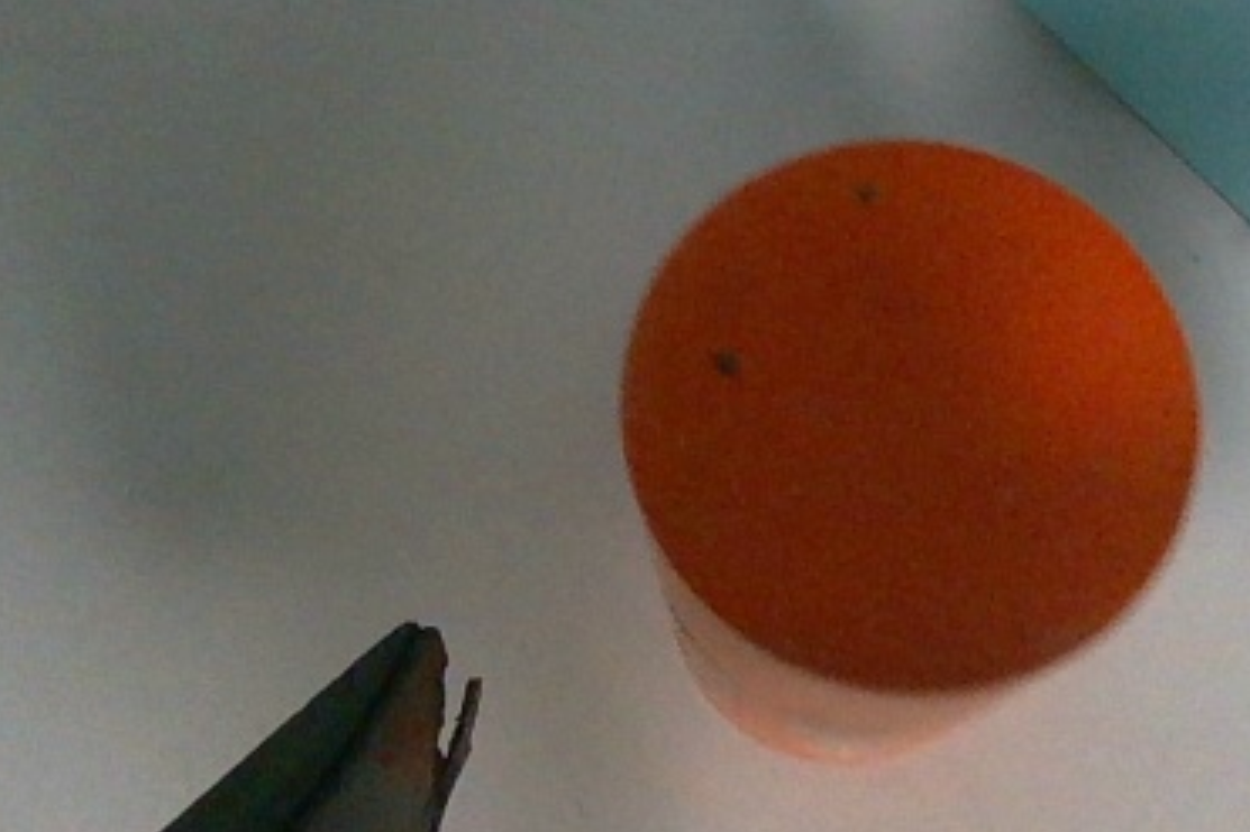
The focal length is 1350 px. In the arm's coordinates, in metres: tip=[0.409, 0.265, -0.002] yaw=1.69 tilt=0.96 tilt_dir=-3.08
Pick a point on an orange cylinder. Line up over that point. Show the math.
Orange cylinder: at (911, 412)
Where the gripper would land: (932, 637)
Error right in the picture: about -0.002 m
Error up in the picture: about 0.016 m
Picture right, in the arm's axes = (cos(yaw), sin(yaw)) = (cos(1.69), sin(1.69)) = (-0.119, 0.993)
Picture up, in the arm's axes = (-sin(yaw), cos(yaw)) = (-0.993, -0.119)
Move = error right * picture right + error up * picture up = -0.002 * (-0.119, 0.993) + 0.016 * (-0.993, -0.119) = (-0.016, -0.004) m
New position = tip + move = (0.409, 0.265) + (-0.016, -0.004) = (0.393, 0.261) m
Distance to move = sqrt((-0.016)^2 + (-0.004)^2) = 0.016 m
Lined up already (within 0.02 m)? 0.016 < 0.02, so yes
